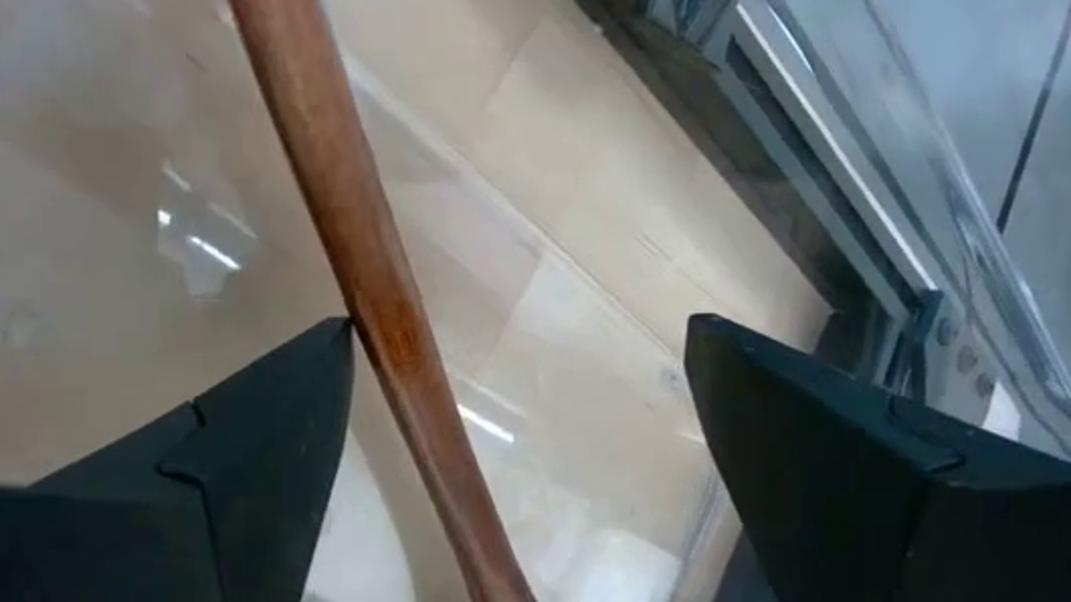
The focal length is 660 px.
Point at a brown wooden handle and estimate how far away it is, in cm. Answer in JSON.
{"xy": [300, 71], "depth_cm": 9.4}
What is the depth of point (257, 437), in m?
0.067
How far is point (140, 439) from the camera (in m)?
0.065
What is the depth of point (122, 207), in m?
0.106
